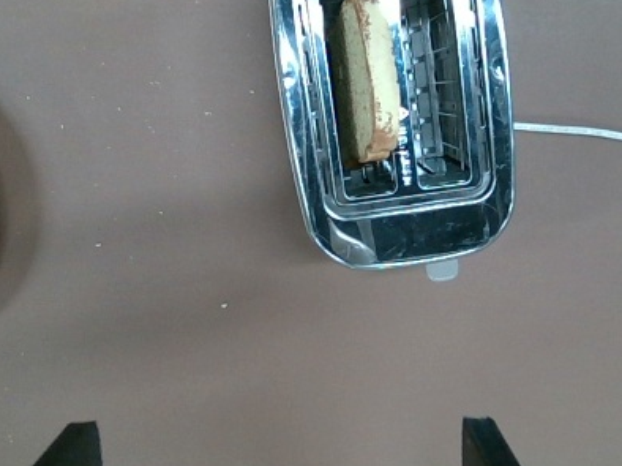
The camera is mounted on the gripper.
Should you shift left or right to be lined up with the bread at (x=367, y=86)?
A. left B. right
B.
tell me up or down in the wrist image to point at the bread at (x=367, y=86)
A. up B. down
A.
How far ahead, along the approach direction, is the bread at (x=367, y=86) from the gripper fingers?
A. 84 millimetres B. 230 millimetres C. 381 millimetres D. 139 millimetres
B.
